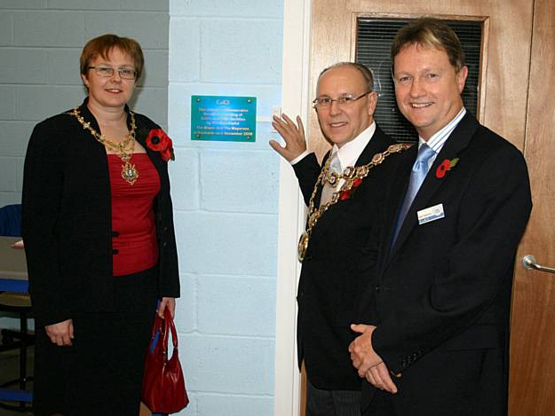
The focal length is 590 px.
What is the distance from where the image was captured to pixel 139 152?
204cm

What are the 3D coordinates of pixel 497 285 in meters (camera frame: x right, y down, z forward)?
(0.50, 0.18, 1.34)

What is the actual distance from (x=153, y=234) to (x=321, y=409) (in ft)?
2.69

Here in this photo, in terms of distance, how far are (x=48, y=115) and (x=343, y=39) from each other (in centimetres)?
273

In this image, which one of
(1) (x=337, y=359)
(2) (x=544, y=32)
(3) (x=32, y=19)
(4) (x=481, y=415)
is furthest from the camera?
(3) (x=32, y=19)

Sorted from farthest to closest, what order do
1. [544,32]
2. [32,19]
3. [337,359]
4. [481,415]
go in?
[32,19] > [544,32] > [337,359] > [481,415]

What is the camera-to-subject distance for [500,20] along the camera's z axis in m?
2.17

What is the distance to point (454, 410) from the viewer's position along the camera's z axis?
4.54 feet

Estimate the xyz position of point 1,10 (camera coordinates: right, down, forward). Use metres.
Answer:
(-1.94, -1.39, 4.12)

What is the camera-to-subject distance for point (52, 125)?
1892 mm

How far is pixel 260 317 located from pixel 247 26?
1114 mm

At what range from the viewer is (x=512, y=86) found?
219 cm

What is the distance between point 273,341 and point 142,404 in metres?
0.54

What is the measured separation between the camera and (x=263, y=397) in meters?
2.34

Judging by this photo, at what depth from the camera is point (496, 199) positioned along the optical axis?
4.26 feet

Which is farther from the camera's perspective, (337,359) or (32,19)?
(32,19)

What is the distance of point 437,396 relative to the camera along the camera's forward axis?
139 cm

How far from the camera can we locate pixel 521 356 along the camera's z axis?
2252 millimetres

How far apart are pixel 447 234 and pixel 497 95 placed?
41.5 inches

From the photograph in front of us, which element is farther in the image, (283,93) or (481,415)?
(283,93)

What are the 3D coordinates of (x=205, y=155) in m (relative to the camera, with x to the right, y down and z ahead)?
(-0.28, -0.20, 2.26)

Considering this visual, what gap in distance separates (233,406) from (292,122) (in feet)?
3.76

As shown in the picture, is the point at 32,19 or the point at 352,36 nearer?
the point at 352,36
